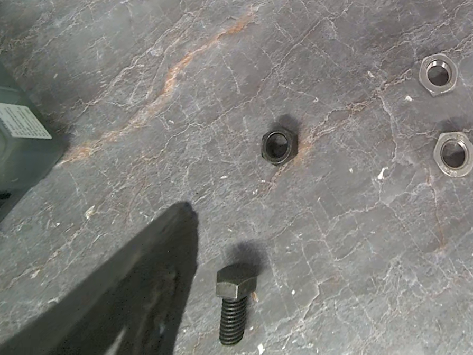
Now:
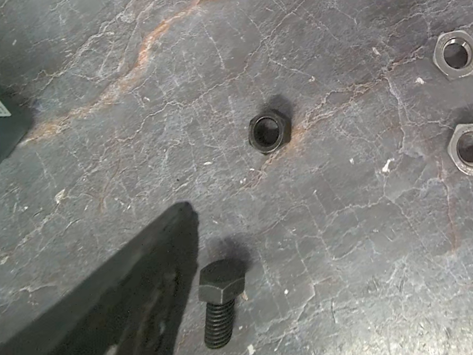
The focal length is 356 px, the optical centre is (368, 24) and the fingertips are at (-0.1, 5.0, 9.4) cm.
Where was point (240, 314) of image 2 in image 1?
[251, 315]
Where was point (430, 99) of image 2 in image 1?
[418, 114]
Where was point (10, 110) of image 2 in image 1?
[51, 134]
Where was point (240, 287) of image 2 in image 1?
[252, 287]
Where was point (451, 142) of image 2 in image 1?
[435, 150]
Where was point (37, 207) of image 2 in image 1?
[68, 222]
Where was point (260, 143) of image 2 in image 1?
[271, 155]
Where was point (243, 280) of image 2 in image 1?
[254, 282]
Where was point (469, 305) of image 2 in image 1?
[457, 297]
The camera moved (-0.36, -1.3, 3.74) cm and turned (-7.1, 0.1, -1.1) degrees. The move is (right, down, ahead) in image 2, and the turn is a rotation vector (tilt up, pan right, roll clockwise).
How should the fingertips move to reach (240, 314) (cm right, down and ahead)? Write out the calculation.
Same point in image 1: (251, 315)
Lens distortion: small
Without the rotation = (251, 315) rotated by (7.1, -0.1, 1.1) degrees = (256, 246)
Disparity in y = 246 - 314 = -68 px
Pixels from centre = 246 - 24 = 222 px
Depth = (focal length * move down - pixels from centre * move ahead) / disparity = (356 * (-1.3) - 222 * 3.74) / (-68) = (-462.8 - 830.28) / (-68) = -1293.08 / (-68) = 19.0 cm
Right of the camera: about -6.9 cm
Down from the camera: about 14.5 cm
Offset = (right, down, depth) - fingertips = (-6.9, 14.5, 19.0) - (-0.1, 5.0, 9.4) = (-6.8, 9.5, 9.6) cm
If I closed now, would that point be between the fingertips? no
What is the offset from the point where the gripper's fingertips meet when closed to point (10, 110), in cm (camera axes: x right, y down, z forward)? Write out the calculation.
Same point in image 1: (51, 134)
Lens distortion: small
Without the rotation = (51, 134) rotated by (7.1, -0.1, 1.1) degrees = (57, 81)
Disparity in x = 57 - 10 = 47 px
Pixels from centre = 57 - 368 = -311 px
Depth = (focal length * move right - pixels from centre * move ahead) / disparity = (356 * (-0.36) - (-311) * 3.74) / 47 = (-128.16 - (-1163.14)) / 47 = 1034.98 / 47 = 22.0 cm
Right of the camera: about -22.2 cm
Down from the camera: about 5.0 cm
Offset = (right, down, depth) - fingertips = (-22.2, 5.0, 22.0) - (-0.1, 5.0, 9.4) = (-22.1, 0.0, 12.6) cm
If I closed now, would that point be between the fingertips? no
